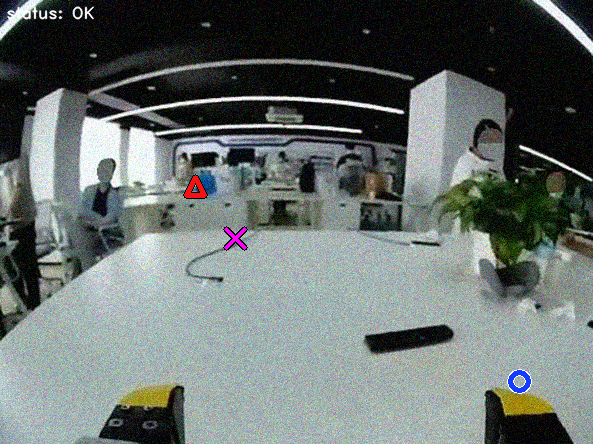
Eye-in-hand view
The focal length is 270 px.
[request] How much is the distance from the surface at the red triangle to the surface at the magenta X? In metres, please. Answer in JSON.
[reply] {"value_m": 2.298}
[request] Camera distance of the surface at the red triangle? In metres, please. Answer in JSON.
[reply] {"value_m": 3.039}
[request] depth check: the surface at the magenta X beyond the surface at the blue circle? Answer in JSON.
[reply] {"value": true}
